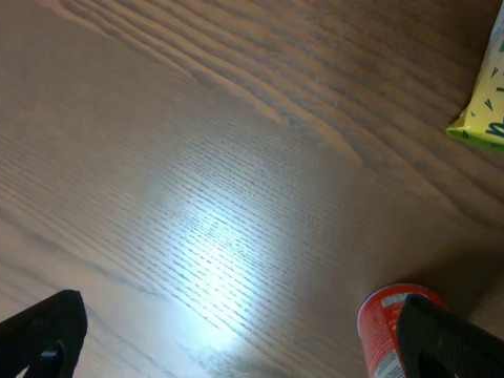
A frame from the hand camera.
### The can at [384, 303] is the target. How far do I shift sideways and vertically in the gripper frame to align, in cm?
Shift 10.3 cm to the right and 10.5 cm down.

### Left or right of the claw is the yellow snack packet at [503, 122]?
For the yellow snack packet at [503, 122], it's right.

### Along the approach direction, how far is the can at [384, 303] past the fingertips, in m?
Still 0.109 m.

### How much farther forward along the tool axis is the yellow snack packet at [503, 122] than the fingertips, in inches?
About 5.0 in, forward only.

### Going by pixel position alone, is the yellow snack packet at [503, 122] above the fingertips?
Yes.

